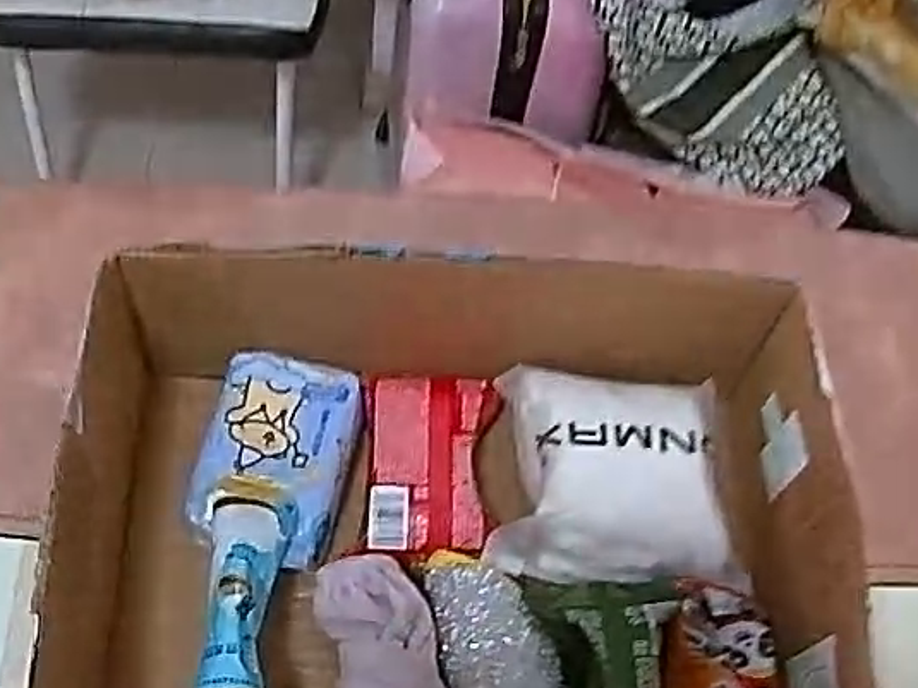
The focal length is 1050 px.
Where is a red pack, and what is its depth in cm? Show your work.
Location: (426, 457)
Endpoints: (424, 557), (432, 377)
Apparent size = sqrt((432 - 424)^2 + (557 - 377)^2) = 180 px
Physical size: about 9.6 cm
Depth = focal length * physical size / apparent size = 1050 * 9.6 / 180 = 56.0 cm
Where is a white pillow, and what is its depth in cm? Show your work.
Location: (609, 474)
Endpoints: (614, 582), (619, 381)
Apparent size = sqrt((619 - 614)^2 + (582 - 381)^2) = 201 px
Physical size: about 10.1 cm
Depth = focal length * physical size / apparent size = 1050 * 10.1 / 201 = 52.8 cm
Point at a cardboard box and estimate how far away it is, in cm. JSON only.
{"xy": [103, 482], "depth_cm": 50.0}
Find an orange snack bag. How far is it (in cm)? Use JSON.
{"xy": [721, 671], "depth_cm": 44.0}
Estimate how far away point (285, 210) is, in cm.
65.2
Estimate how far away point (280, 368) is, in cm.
54.5
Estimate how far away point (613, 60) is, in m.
1.118
